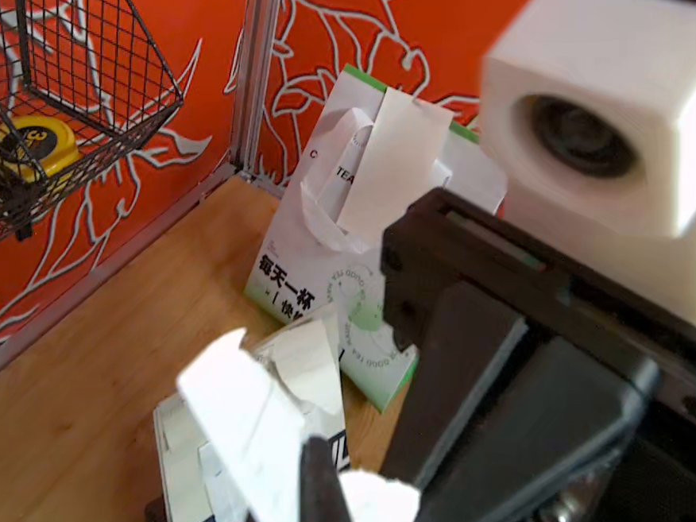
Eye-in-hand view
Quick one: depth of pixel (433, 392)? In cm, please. About 13.1 cm from the camera.
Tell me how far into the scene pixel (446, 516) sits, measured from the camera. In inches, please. The camera is 4.6 in from pixel (446, 516).
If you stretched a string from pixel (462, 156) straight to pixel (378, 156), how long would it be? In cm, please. Roughly 8.0 cm in a straight line.
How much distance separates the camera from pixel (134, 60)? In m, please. Roughly 0.533 m.
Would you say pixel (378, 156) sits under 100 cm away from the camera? yes
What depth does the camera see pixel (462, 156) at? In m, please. Looks like 0.495 m.
